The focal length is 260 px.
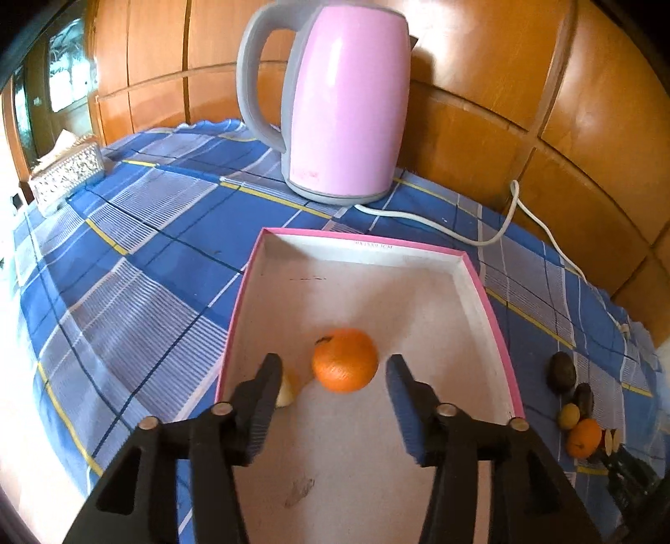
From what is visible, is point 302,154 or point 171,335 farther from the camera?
point 302,154

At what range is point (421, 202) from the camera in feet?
1.041

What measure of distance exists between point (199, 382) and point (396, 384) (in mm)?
123

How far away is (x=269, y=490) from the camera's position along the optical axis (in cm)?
10.8

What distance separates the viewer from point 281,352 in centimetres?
16.3

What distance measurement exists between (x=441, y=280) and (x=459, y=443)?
0.186 metres

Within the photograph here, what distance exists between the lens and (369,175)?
262 millimetres

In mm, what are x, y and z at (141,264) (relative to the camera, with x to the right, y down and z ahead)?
(-186, -27, 199)

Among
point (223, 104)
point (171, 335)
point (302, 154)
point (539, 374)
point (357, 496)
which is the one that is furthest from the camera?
point (223, 104)

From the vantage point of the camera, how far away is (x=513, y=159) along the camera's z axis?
0.969ft

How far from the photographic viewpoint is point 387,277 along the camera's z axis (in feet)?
0.715

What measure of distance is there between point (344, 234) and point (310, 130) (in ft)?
0.394

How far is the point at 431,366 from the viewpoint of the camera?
170 mm

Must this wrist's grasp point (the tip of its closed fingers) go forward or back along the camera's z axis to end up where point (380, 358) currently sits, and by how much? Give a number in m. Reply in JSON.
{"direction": "forward", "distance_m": 0.040}

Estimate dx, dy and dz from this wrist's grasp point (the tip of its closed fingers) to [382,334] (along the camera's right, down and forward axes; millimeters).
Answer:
(36, -3, 52)

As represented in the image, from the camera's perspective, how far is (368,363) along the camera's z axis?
0.449 ft

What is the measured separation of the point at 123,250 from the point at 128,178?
224 millimetres

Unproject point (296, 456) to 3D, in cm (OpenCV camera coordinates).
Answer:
(-2.1, 9.3, 12.3)

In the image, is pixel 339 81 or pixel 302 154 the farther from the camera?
pixel 302 154

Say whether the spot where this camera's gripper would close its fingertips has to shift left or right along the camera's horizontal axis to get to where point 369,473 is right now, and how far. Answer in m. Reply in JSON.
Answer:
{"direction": "right", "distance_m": 0.022}

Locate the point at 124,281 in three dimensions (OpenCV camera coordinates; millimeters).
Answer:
(-194, -9, 183)

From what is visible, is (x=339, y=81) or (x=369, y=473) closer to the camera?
(x=369, y=473)

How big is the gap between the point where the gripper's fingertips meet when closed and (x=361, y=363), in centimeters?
1.7

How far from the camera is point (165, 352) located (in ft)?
0.495

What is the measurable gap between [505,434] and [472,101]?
0.423m

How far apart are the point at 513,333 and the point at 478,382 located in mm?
84

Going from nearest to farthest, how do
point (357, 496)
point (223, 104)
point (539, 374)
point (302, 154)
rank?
point (357, 496)
point (539, 374)
point (302, 154)
point (223, 104)
